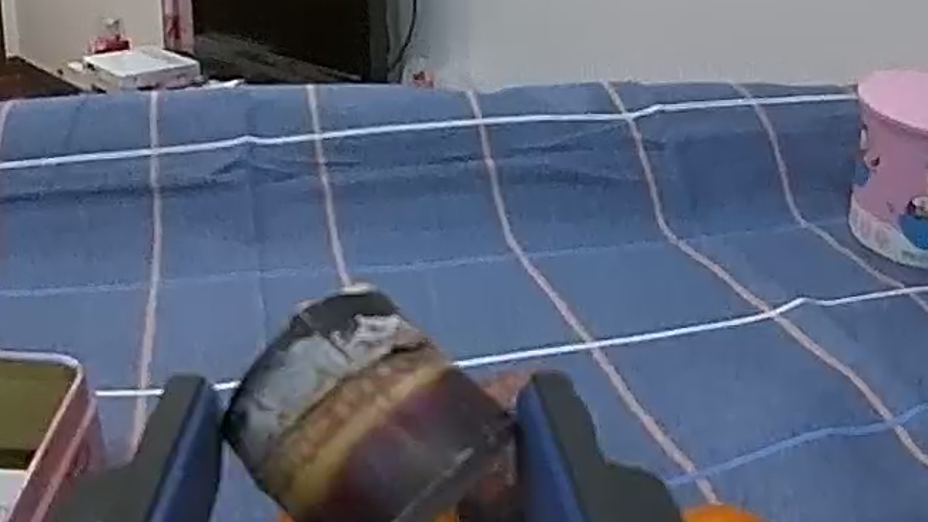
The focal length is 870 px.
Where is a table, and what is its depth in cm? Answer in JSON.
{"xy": [677, 230], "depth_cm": 44.7}
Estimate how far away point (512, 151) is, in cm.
46.7
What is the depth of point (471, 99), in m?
0.49
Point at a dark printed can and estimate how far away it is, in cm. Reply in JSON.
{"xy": [371, 444], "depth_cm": 10.7}
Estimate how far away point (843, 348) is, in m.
0.32
